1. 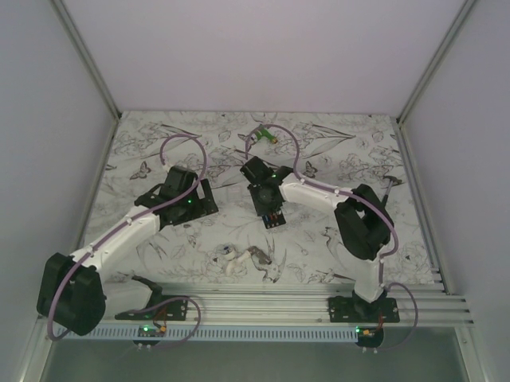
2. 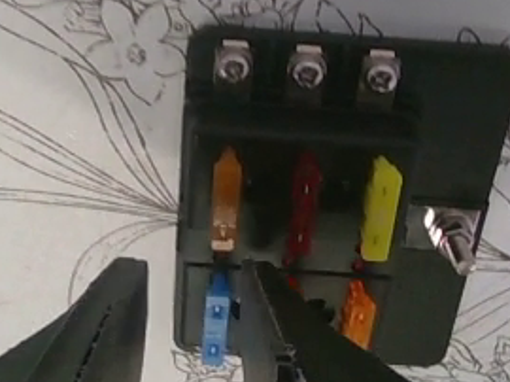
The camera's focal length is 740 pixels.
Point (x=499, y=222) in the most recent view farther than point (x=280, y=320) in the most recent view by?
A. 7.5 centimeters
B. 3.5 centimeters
A
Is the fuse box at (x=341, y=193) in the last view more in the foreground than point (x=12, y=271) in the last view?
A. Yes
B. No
A
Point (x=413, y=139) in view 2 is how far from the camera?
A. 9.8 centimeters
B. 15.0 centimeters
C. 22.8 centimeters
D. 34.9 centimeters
B
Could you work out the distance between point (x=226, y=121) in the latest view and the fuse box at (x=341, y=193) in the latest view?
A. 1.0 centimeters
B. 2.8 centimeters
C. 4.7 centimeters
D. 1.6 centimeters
B
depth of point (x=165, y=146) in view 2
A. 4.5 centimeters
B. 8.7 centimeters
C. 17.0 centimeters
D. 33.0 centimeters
C
